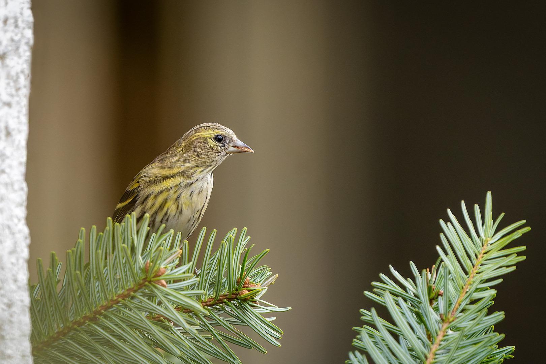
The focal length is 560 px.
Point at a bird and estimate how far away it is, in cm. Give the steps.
Position in the image: (180, 179)
Opposite edges: (115, 222), (231, 130)
Span in the image = sqrt((231 - 115)**2 + (222 - 130)**2) = 148 px
True span ~ 7.3 cm
Distance = focal length * true span / span in the image = 560 * 7.3 / 148 = 27.6 cm
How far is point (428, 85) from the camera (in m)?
0.39
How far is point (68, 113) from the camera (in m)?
0.34
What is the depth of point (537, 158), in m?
0.34
